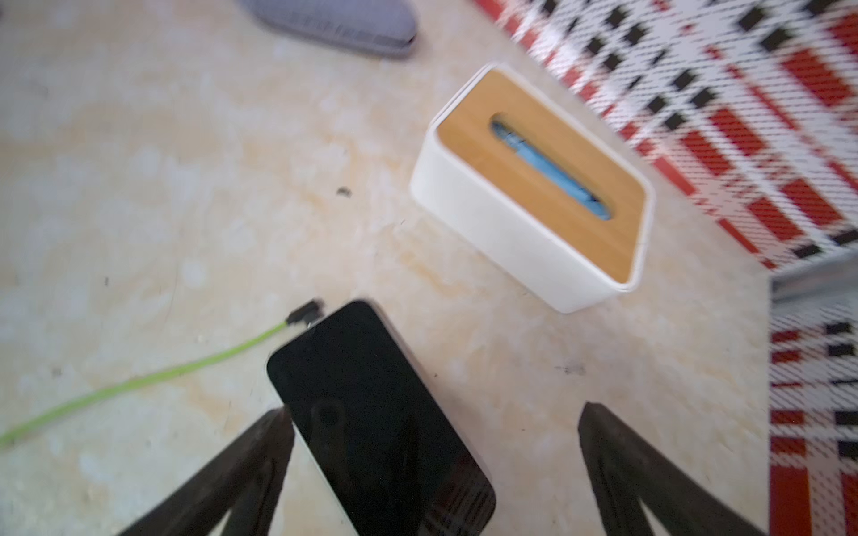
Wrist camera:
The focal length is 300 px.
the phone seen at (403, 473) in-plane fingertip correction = left by 0.02 m; down by 0.09 m
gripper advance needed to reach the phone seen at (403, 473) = 0.04 m
